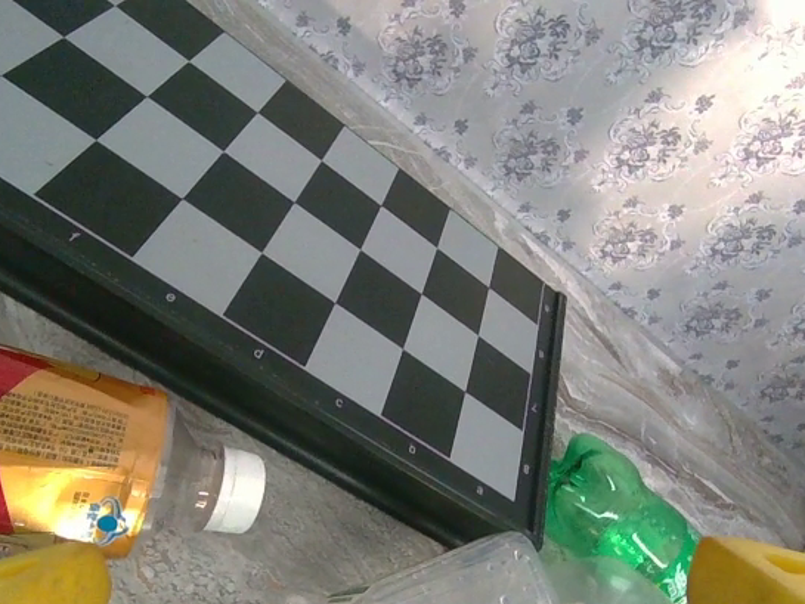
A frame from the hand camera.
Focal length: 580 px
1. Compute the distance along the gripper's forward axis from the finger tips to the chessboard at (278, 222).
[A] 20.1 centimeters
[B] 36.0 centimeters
[A] 20.1 centimeters
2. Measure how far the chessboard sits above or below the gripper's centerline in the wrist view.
1.1 centimeters up
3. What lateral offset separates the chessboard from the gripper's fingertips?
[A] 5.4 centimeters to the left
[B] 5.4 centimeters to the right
[A] 5.4 centimeters to the left
